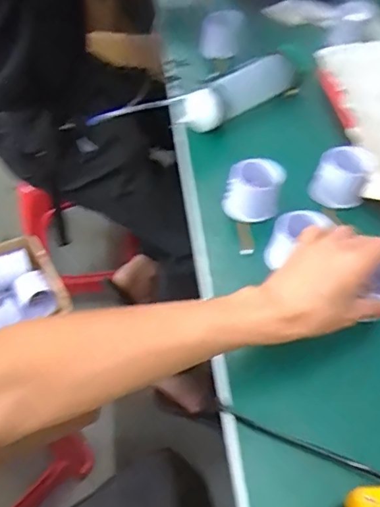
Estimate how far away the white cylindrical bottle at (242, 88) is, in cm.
67.9
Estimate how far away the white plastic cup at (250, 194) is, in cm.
57.1
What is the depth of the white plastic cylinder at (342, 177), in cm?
58.1
